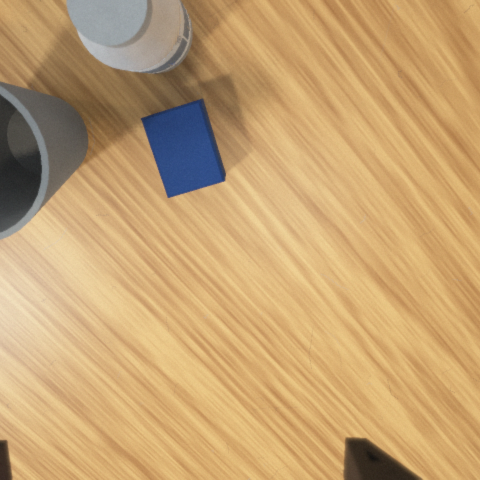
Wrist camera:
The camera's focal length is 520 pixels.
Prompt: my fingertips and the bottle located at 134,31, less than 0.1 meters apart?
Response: No

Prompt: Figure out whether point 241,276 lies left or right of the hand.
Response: Right

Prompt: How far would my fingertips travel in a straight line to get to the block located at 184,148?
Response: 20.7 centimeters

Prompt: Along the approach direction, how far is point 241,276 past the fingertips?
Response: 23.2 centimeters

